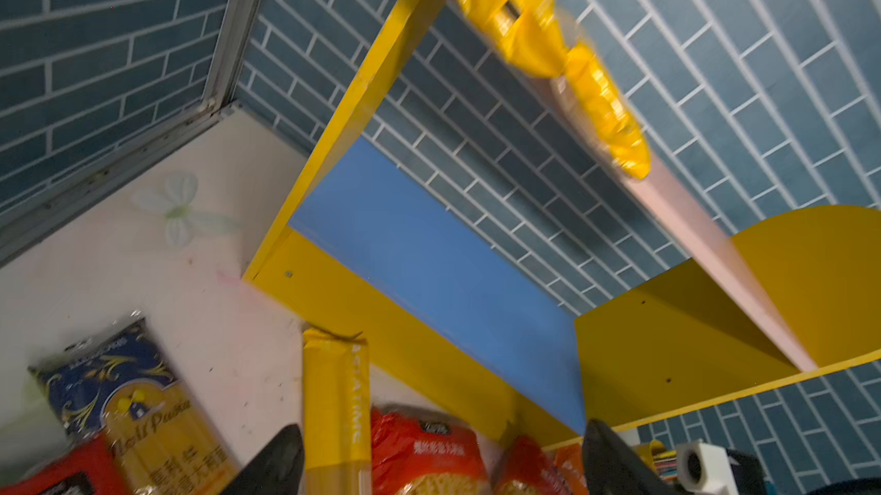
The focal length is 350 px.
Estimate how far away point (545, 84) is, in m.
0.200
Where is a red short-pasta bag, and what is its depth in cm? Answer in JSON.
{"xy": [531, 489], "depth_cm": 49.4}
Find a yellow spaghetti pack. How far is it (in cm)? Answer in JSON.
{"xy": [111, 386], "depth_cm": 30.2}
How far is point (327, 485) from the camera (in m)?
0.362
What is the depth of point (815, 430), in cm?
68.3
